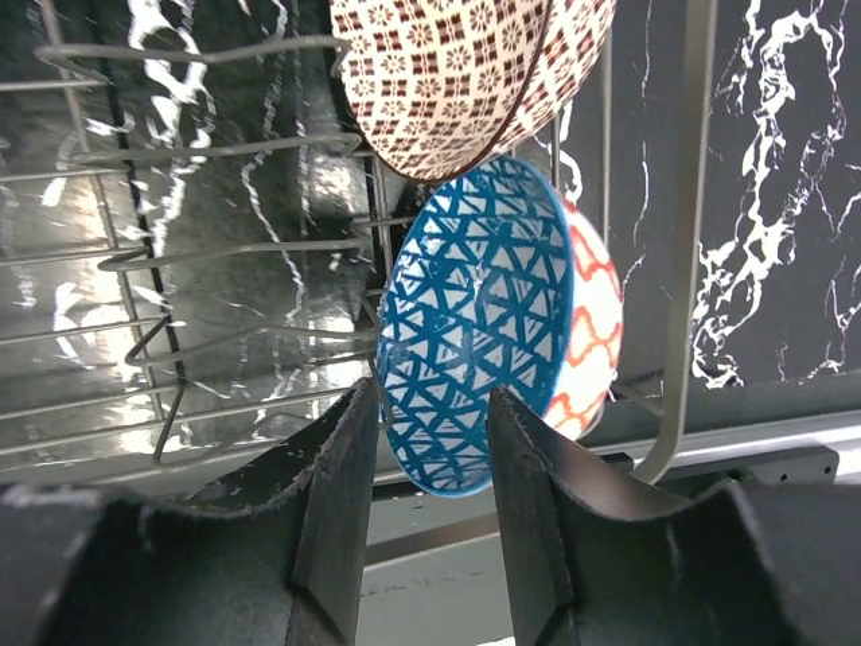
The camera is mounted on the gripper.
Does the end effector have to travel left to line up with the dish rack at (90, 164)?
Yes
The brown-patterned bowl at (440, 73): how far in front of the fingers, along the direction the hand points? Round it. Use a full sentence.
The forward distance from the fingertips along the gripper's axis to the brown-patterned bowl at (440, 73) is 4 in.
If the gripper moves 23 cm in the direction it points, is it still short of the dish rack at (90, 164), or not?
No
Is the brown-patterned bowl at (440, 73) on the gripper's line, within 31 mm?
No
